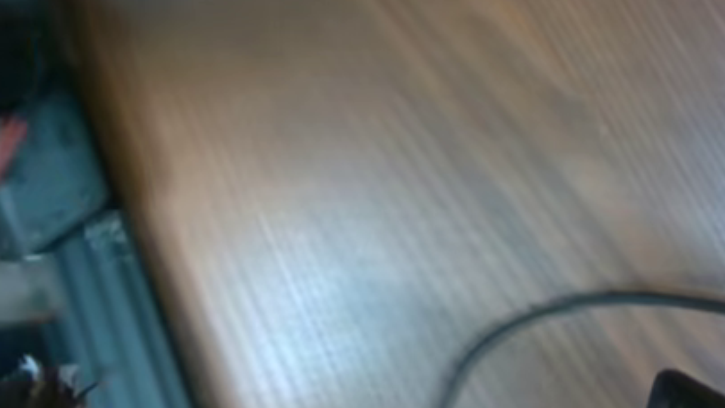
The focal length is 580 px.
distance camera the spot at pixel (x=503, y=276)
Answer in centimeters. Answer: 21.9 centimeters
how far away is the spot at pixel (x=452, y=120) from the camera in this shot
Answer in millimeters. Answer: 228 millimeters
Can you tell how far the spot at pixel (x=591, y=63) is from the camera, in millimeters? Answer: 205 millimeters
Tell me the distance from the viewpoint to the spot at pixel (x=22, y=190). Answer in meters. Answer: 0.306 meters
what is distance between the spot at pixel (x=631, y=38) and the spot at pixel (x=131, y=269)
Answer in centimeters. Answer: 24.1 centimeters
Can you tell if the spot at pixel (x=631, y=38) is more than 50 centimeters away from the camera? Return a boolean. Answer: False
